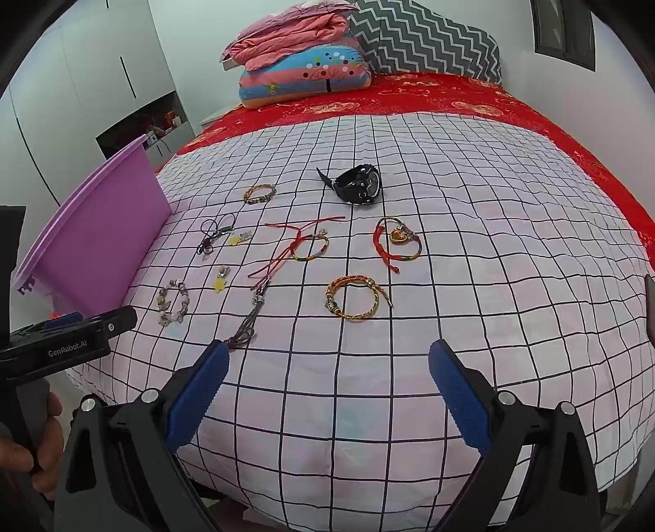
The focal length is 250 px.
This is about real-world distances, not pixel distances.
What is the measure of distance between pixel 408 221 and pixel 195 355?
0.31 m

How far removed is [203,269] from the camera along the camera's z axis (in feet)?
1.07

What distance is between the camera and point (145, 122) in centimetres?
159.1

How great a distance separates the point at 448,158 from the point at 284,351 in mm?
453

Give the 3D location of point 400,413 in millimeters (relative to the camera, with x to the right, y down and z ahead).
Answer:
(59, 110, 180)

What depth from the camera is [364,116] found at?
638 millimetres

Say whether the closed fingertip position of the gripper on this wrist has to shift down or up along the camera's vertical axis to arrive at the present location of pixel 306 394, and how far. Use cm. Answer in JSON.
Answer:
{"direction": "down", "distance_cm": 6.5}

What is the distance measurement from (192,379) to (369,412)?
157 millimetres

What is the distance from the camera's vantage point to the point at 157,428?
49 millimetres

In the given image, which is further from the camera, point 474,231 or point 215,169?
point 215,169

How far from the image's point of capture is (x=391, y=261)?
0.28 m

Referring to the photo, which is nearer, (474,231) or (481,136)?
(474,231)

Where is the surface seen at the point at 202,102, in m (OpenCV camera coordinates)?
(-1.191, -1.665, 1.720)

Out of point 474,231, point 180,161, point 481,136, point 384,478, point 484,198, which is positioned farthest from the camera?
point 180,161

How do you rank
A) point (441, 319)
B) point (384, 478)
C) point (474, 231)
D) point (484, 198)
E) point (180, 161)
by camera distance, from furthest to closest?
point (180, 161), point (484, 198), point (474, 231), point (441, 319), point (384, 478)

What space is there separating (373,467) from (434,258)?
0.22 meters

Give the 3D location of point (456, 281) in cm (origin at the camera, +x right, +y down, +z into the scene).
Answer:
(13.8, 0.2, 24.8)

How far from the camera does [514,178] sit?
35.0 centimetres

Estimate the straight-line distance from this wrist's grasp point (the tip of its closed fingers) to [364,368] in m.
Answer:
0.10

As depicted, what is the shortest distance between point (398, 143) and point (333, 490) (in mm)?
590

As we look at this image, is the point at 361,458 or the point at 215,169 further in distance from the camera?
the point at 215,169

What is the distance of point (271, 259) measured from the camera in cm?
31.1

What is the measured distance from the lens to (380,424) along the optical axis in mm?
178

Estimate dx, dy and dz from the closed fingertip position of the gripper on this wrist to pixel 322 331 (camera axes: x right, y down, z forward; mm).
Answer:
(-7, 14, 109)

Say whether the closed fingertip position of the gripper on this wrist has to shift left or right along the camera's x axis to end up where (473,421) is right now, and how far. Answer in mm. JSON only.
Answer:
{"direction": "right", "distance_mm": 46}

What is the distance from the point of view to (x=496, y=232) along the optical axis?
0.28m
